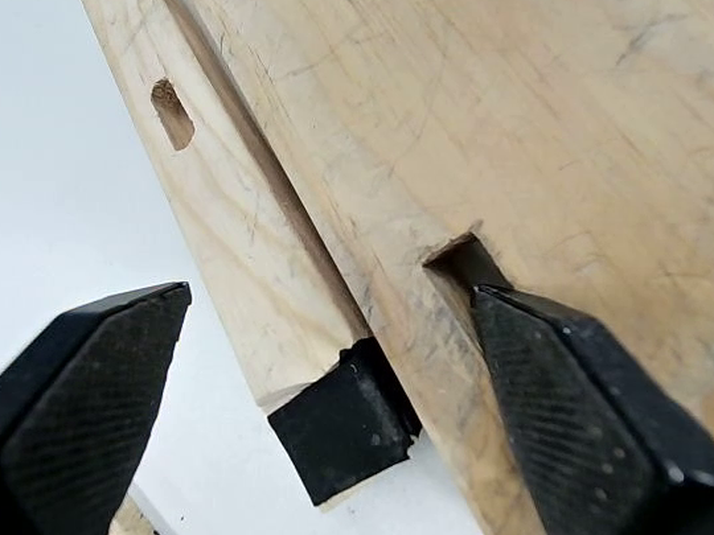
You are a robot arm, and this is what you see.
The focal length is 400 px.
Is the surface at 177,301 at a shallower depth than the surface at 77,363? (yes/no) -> no
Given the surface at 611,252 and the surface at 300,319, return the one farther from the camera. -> the surface at 300,319
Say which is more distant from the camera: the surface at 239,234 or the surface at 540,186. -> the surface at 239,234
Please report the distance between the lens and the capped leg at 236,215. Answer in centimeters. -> 13 centimetres
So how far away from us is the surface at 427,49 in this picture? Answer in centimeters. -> 11 centimetres
